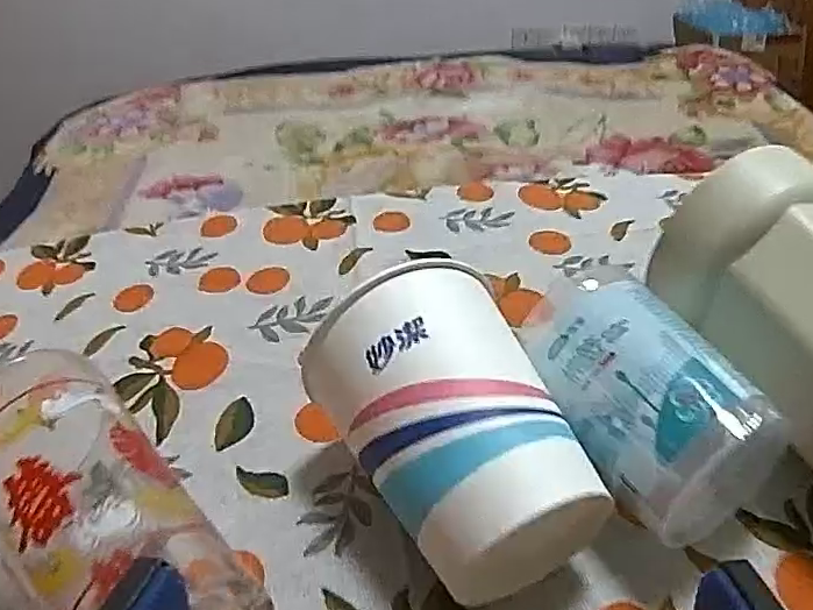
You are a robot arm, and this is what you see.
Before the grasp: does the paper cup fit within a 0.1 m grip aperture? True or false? True.
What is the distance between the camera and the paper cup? 0.183 m.
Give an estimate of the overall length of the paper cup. 0.100 m.
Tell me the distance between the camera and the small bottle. 0.195 m.
